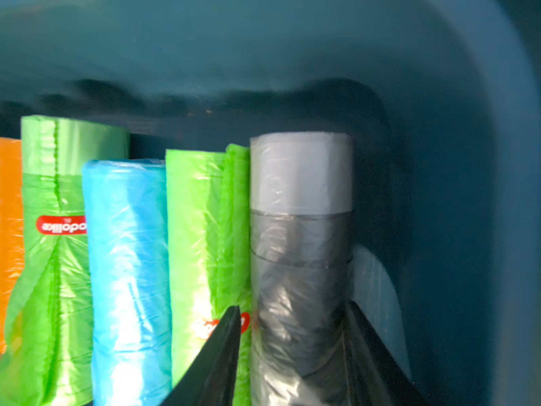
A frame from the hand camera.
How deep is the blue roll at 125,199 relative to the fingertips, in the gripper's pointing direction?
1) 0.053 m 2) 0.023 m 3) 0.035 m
2) 0.023 m
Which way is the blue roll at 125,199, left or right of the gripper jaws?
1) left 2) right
1) left
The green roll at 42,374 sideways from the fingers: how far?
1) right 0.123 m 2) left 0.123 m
2) left 0.123 m
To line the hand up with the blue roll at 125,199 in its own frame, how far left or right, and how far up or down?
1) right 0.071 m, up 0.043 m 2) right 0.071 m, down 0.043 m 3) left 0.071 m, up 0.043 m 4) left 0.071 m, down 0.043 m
3) left 0.071 m, up 0.043 m
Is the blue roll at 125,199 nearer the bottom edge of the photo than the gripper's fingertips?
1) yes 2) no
2) no
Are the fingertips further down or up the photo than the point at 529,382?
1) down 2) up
2) up
